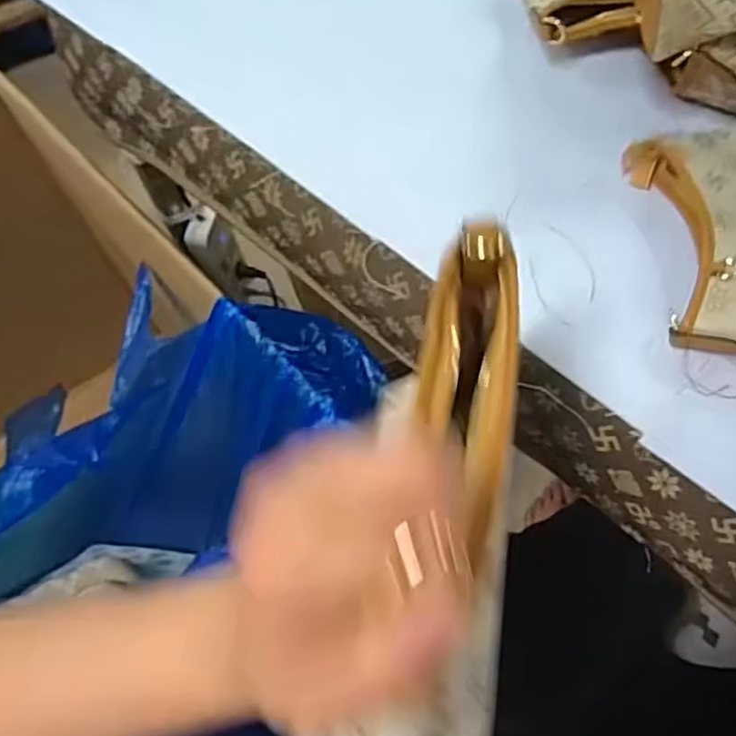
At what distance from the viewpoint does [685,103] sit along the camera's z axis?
532 mm

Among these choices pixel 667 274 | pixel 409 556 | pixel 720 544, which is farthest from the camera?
pixel 667 274

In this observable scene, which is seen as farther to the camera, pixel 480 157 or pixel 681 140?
pixel 480 157

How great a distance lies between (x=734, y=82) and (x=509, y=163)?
0.623ft

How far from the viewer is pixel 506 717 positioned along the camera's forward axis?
17.56 inches

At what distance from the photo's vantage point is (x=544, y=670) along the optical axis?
44.3cm

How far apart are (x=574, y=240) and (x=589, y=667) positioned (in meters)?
0.30

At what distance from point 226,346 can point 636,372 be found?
43.0 centimetres

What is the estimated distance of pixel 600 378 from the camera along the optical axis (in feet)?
1.38

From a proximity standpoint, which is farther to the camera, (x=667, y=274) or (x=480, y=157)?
(x=480, y=157)

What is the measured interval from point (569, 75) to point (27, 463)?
79.4 centimetres

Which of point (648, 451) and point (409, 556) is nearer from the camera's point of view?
point (409, 556)

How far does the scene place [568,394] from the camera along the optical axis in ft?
1.40

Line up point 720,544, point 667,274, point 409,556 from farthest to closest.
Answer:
point 667,274 > point 720,544 > point 409,556

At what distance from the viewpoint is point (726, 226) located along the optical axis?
42.2cm

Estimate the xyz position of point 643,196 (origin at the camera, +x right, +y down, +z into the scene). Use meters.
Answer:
(0.222, -0.138, 0.498)

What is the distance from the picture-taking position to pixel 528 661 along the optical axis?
0.45 metres

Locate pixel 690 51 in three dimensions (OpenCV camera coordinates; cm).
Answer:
(24.9, -24.5, 46.8)

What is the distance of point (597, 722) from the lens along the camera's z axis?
0.42 metres

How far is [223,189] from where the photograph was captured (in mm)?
623

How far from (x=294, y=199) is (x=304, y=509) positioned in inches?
15.51

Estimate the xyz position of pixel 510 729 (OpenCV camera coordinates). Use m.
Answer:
(0.098, 0.236, 0.441)

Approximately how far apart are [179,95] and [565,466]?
1.448ft
